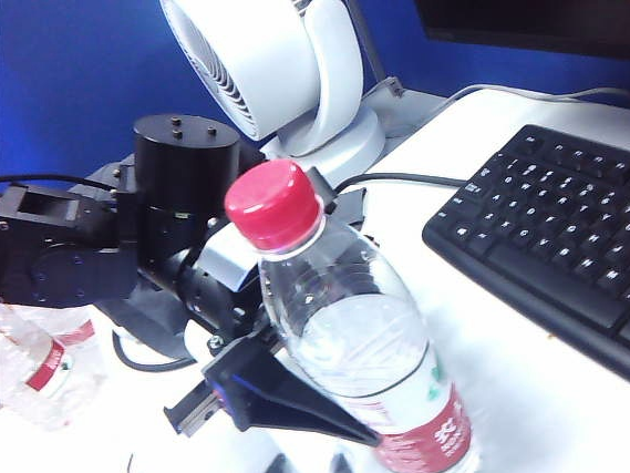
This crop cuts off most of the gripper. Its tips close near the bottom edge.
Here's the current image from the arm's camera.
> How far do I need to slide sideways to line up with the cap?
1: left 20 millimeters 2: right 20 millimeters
1: left 20 millimeters
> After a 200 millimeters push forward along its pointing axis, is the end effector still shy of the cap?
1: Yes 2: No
2: No
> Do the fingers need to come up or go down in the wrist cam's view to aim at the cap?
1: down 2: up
2: up
